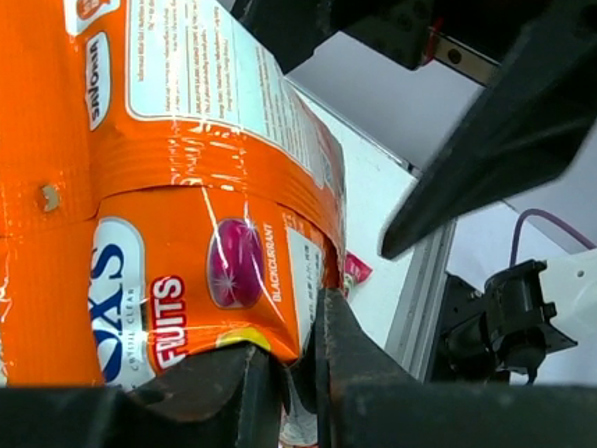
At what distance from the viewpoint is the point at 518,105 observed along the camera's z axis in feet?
0.453

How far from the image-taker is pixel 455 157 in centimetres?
14.5

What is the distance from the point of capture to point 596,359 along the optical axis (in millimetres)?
715

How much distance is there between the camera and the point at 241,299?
0.099m

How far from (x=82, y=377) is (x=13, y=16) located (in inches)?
3.19

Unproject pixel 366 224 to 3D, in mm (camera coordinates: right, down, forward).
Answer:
(80, 1, 632)

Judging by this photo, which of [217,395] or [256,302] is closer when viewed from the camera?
[217,395]

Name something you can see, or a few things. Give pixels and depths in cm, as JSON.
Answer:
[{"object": "orange snack packet", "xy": [167, 164], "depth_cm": 10.4}]

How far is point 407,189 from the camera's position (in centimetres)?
70.2

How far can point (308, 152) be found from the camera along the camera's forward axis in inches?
5.21

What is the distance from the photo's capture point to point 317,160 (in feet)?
0.452

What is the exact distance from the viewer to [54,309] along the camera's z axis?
0.348 ft

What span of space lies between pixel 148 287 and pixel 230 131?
3.5 centimetres

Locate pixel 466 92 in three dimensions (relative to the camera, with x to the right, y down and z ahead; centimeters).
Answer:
(21.0, -16.3, 67.4)

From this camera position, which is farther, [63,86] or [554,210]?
[554,210]

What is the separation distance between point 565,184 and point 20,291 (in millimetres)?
747

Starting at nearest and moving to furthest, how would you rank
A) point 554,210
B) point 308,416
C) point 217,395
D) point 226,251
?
point 217,395, point 226,251, point 308,416, point 554,210

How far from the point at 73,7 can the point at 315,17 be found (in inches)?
3.93
